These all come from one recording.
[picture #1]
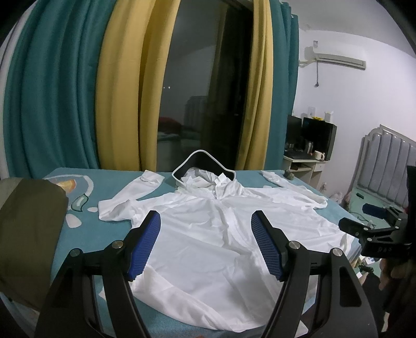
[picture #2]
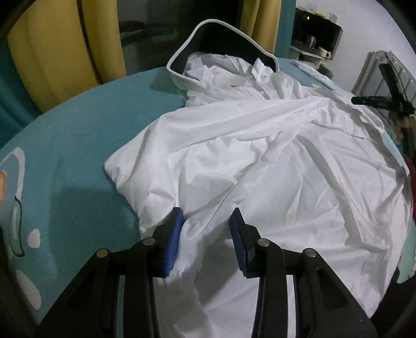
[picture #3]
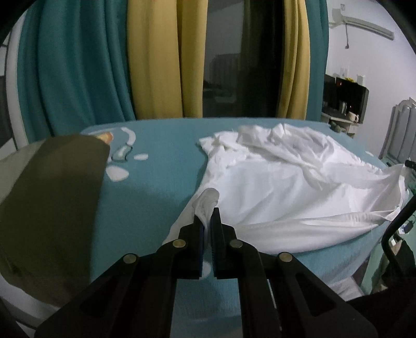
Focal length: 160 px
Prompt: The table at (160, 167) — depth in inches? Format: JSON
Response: {"answer_in": 11.9}

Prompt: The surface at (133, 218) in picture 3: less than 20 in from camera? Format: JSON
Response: {"answer": true}

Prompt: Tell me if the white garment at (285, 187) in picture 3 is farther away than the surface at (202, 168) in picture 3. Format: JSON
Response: {"answer": false}

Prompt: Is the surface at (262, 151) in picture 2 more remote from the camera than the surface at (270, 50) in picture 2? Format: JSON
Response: {"answer": false}

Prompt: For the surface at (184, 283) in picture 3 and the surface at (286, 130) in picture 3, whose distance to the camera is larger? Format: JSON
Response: {"answer": "surface at (286, 130) in picture 3"}

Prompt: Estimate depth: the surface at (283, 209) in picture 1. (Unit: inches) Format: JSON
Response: {"answer_in": 18.1}

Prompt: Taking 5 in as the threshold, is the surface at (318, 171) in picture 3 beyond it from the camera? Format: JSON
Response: {"answer": true}

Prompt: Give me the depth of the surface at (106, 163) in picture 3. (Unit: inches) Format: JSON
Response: {"answer_in": 11.9}

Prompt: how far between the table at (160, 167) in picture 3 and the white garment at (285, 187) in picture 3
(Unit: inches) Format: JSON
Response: {"answer_in": 9.2}

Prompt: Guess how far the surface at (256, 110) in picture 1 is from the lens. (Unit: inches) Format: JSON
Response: {"answer_in": 39.5}

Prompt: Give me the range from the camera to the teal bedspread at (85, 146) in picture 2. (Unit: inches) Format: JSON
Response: {"answer_in": 6.1}

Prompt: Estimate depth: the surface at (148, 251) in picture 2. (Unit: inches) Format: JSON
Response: {"answer_in": 2.8}

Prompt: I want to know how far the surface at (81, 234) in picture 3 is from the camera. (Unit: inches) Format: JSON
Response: {"answer_in": 5.6}

